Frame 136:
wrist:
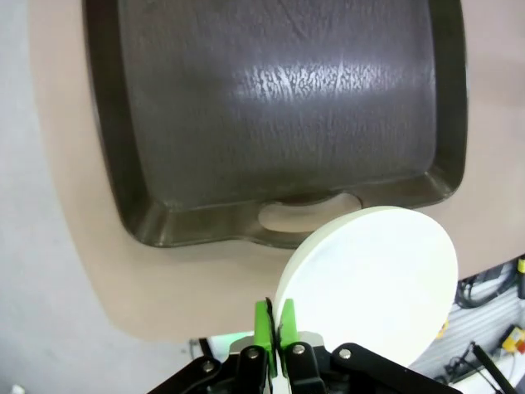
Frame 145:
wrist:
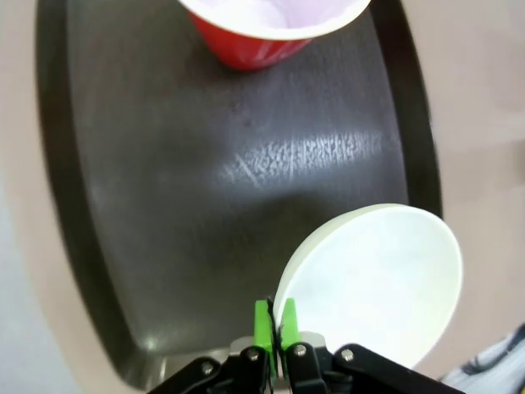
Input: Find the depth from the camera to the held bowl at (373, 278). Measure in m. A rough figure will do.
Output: 0.15
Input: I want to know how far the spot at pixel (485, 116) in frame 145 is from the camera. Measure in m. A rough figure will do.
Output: 0.24
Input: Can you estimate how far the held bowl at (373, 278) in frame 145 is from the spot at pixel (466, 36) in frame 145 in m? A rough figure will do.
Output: 0.25
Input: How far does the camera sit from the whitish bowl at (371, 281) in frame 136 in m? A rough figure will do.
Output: 0.15
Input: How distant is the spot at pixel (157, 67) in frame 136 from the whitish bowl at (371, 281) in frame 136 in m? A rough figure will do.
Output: 0.20
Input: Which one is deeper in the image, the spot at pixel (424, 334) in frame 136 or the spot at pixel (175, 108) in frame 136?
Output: spot at pixel (175, 108) in frame 136
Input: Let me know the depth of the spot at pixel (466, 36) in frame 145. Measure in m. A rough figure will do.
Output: 0.22
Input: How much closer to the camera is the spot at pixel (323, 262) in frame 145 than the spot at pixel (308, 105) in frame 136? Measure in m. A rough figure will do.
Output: 0.08
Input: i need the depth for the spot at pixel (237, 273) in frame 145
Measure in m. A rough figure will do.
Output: 0.23
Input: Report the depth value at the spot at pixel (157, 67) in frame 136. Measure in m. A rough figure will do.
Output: 0.19
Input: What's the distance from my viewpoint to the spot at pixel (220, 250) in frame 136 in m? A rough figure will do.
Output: 0.25
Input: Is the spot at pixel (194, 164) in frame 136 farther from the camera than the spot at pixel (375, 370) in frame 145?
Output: yes
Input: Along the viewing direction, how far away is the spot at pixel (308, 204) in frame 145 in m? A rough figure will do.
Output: 0.24
